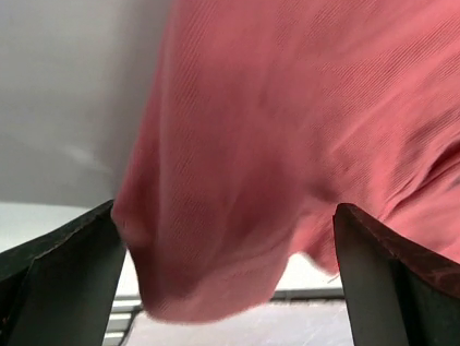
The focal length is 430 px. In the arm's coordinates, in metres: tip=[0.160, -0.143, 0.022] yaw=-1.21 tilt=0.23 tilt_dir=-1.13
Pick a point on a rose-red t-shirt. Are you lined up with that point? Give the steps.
Rose-red t-shirt: pixel (340, 60)
Spot straight below the gripper: (229, 210)
Error right in the image ≈ 0.033 m
Error up in the image ≈ 0.055 m
Image right, in the arm's axes = (cos(yaw), sin(yaw)) = (cos(-1.21), sin(-1.21)) = (0.353, -0.936)
Image up, in the arm's axes = (-sin(yaw), cos(yaw)) = (0.936, 0.353)
Move = error right × image right + error up × image up = 0.033 × (0.353, -0.936) + 0.055 × (0.936, 0.353) = (0.063, -0.011) m
New position = tip + move = (0.160, -0.143) + (0.063, -0.011) = (0.223, -0.154) m
Length of the move = √(0.063² + (-0.011)²) = 0.064 m
Lined up (within 0.02 m)? 0.064 ≥ 0.02, so no
